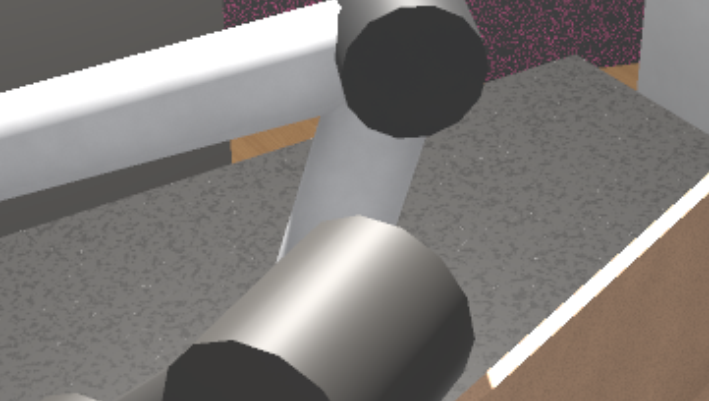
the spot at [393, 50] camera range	962 mm
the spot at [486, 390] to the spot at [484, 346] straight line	402 mm
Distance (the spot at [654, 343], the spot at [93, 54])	1227 mm
